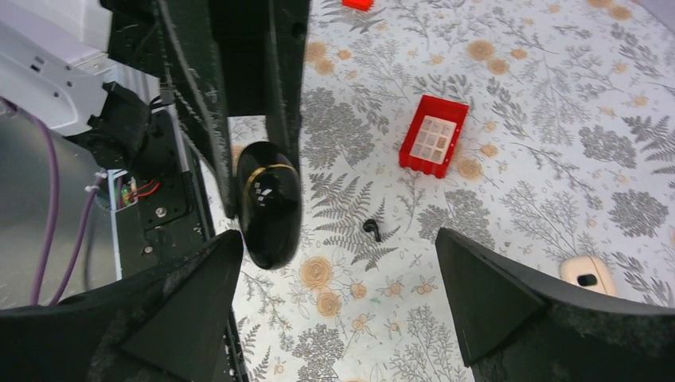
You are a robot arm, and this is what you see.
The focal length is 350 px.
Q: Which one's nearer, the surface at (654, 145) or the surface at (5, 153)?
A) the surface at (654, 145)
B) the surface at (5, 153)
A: A) the surface at (654, 145)
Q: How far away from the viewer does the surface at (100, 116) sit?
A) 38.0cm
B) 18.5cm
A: A) 38.0cm
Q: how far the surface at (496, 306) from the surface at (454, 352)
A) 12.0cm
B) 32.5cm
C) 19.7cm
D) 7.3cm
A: B) 32.5cm
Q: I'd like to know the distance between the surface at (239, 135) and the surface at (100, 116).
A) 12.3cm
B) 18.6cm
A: B) 18.6cm
